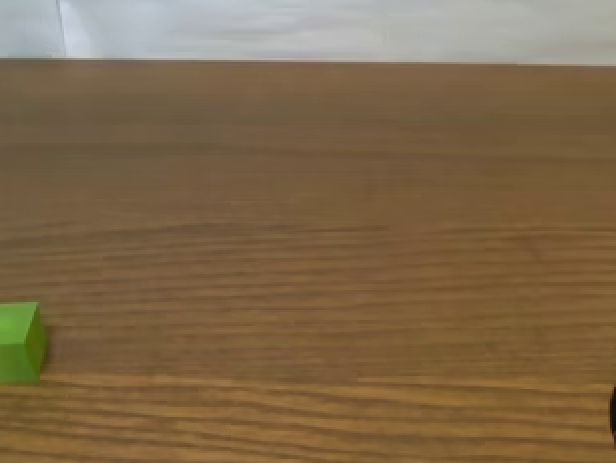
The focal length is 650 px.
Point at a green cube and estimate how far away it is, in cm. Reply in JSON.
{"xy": [8, 342], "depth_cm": 29.4}
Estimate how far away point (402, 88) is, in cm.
58.2
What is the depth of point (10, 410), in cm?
29.3
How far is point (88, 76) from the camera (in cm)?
60.1
